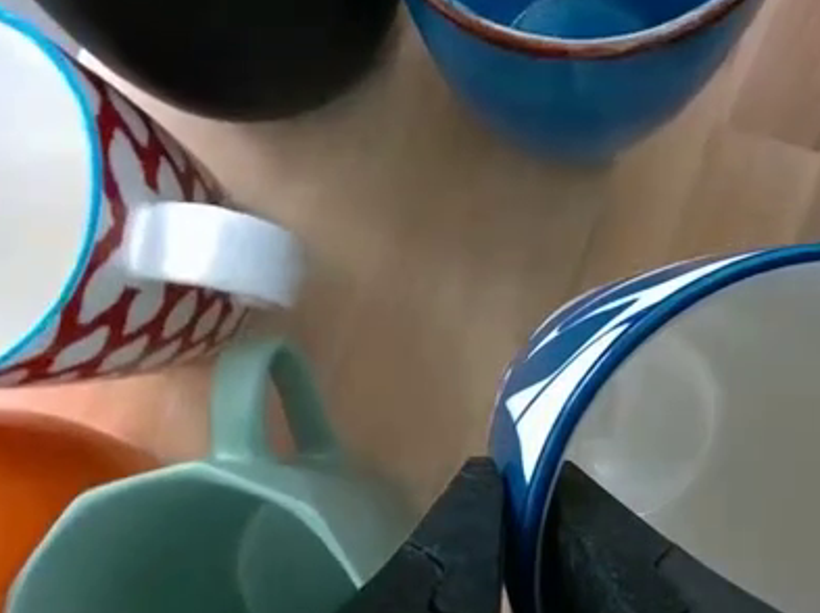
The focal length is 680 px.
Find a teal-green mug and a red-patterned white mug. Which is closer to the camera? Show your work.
Teal-green mug: at (232, 543), depth ~ 21.6 cm
Red-patterned white mug: at (28, 253), depth ~ 13.6 cm
Depths: 13.6 < 21.6
Closer to the camera: red-patterned white mug
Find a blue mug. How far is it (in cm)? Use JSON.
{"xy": [574, 67], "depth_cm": 13.3}
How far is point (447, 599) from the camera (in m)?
0.06
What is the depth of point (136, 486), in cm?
14.0
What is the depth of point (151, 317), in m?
0.17
